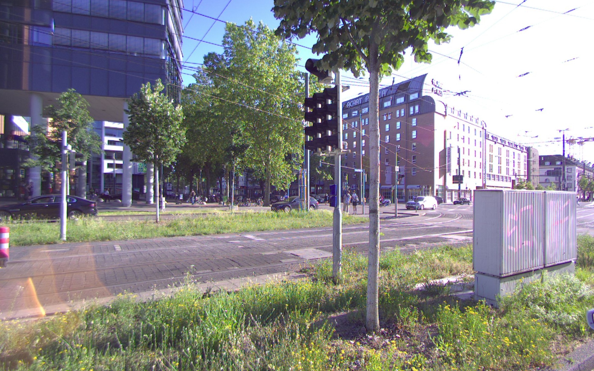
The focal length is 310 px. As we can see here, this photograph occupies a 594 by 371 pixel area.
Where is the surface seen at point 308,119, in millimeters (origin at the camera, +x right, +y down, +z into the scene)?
(226, -1239, 6107)

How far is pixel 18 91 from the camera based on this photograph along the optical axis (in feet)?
92.9

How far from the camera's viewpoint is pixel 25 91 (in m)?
28.3

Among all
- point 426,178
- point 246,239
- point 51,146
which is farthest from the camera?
point 426,178

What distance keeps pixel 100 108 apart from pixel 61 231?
2943 cm

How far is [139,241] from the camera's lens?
9782 mm

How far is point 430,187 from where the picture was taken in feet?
226

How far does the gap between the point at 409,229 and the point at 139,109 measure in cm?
1298

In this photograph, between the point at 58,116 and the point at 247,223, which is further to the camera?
the point at 58,116

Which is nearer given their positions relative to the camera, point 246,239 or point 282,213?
point 246,239

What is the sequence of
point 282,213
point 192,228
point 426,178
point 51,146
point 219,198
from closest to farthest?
1. point 192,228
2. point 282,213
3. point 51,146
4. point 219,198
5. point 426,178

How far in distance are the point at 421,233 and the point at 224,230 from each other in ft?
26.1

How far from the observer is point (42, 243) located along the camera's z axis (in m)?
9.35

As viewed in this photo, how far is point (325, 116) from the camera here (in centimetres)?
565

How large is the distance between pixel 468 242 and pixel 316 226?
1038cm

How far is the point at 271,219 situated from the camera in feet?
56.5

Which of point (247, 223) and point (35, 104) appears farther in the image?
point (35, 104)

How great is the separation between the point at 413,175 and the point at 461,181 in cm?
1572

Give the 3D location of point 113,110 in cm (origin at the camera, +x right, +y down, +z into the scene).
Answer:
(-2044, -801, 3510)

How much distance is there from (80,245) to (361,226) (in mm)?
10995

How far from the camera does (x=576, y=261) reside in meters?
6.43

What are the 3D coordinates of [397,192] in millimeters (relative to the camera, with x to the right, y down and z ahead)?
(24419, 1666, 76154)

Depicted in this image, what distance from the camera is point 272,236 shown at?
447 inches
